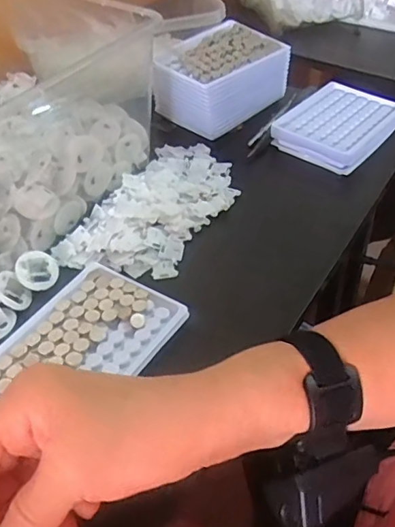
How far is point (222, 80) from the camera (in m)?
0.551
